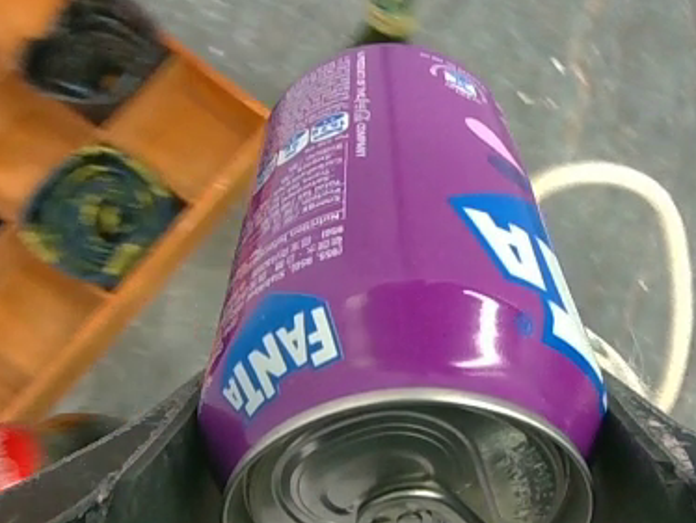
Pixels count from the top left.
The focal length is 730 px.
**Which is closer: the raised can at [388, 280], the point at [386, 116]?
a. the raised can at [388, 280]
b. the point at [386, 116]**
a.

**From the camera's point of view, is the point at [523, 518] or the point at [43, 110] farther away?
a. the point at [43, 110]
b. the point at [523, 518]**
a.

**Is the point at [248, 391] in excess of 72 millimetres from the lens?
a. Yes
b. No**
a.

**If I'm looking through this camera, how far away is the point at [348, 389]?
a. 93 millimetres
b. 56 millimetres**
a.

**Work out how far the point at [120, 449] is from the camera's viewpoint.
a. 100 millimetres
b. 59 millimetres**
a.

